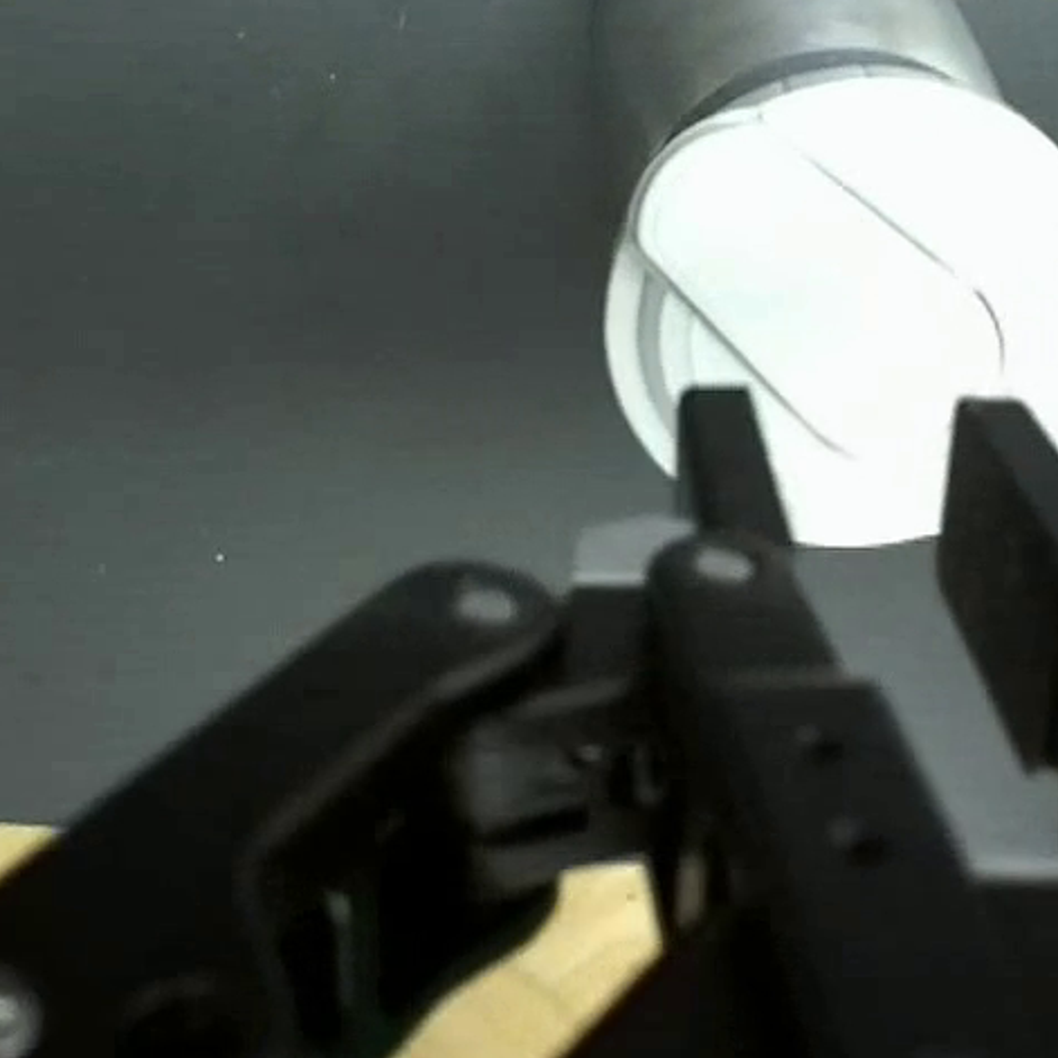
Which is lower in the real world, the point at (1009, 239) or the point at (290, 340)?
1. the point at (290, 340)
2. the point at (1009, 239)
1.
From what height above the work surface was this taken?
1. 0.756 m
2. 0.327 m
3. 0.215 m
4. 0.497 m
4.
